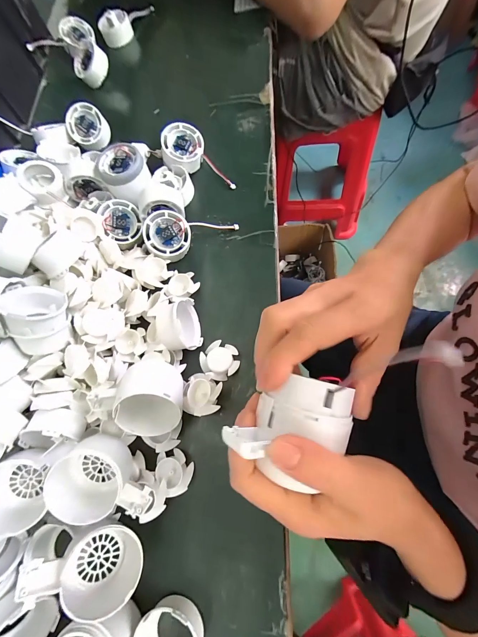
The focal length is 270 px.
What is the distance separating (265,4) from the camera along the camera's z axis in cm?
49.3

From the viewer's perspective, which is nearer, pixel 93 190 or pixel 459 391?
pixel 459 391

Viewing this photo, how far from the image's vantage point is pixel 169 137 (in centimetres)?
37.0

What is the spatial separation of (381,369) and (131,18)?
2.418ft

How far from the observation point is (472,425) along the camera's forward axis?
226 millimetres

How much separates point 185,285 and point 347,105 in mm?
708

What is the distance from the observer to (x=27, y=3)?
0.495 metres

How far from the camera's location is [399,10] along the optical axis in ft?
1.941

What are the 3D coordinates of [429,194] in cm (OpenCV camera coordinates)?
(20.0, -12.7, 30.3)

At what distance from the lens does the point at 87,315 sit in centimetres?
27.1

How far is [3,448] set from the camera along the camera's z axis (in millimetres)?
223

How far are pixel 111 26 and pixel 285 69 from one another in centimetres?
40.1

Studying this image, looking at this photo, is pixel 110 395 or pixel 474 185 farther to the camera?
pixel 474 185

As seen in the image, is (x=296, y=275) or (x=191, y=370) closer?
(x=191, y=370)

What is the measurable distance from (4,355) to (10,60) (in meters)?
0.508

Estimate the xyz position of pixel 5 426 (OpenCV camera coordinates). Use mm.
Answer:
(-211, 99, 230)

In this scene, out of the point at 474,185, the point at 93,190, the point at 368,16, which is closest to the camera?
the point at 474,185

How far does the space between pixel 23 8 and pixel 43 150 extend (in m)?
0.305

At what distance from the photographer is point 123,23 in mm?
521

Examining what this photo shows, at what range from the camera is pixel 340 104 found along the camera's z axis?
0.727 metres

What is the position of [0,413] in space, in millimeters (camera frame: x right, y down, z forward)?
(-216, 88, 230)

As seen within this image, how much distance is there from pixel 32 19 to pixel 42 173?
361 millimetres

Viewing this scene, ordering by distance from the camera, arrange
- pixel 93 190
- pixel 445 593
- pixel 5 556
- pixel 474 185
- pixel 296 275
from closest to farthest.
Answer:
pixel 445 593, pixel 5 556, pixel 474 185, pixel 93 190, pixel 296 275
